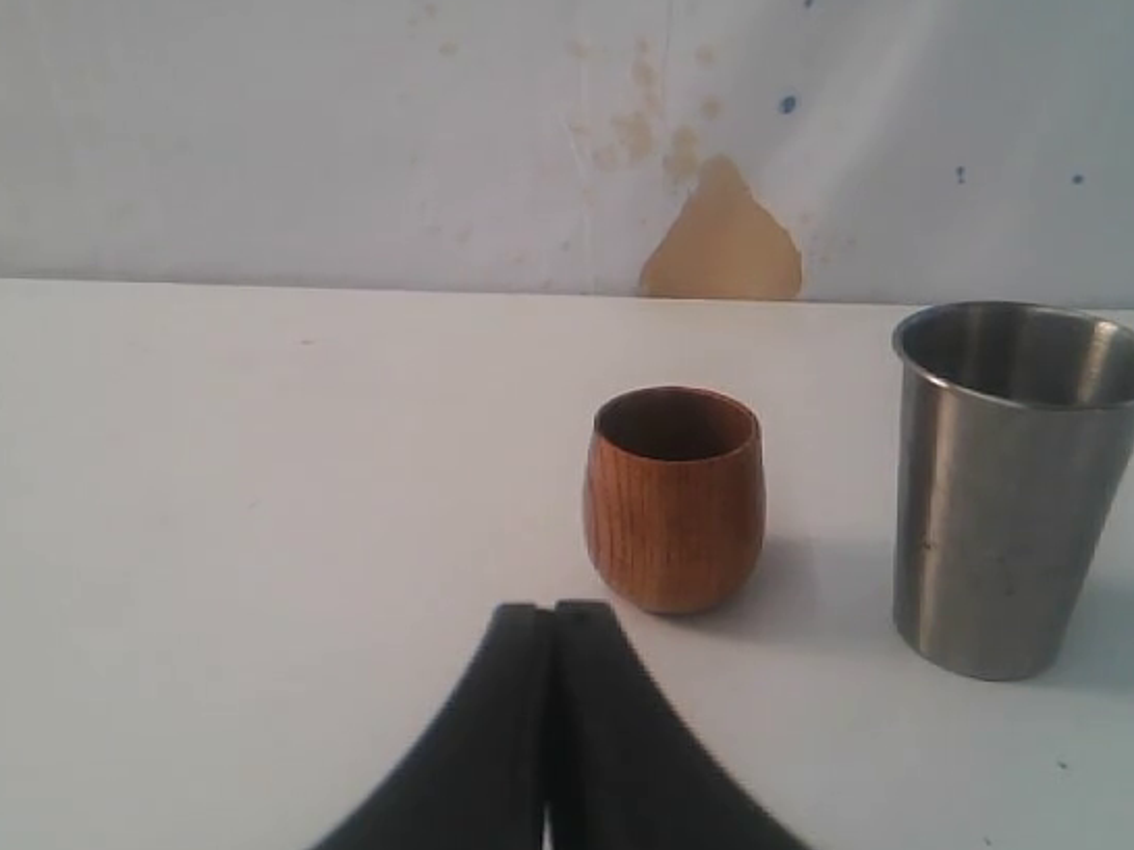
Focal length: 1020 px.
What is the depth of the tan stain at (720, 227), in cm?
71.8
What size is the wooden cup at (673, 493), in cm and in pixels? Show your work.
Actual size ≈ 9.3 cm
Endpoints: (673, 387), (673, 612)
Size in pixels = 612 - 387 = 225 px
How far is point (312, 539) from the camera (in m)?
0.475
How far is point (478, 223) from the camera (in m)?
0.729
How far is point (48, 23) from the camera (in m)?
0.705
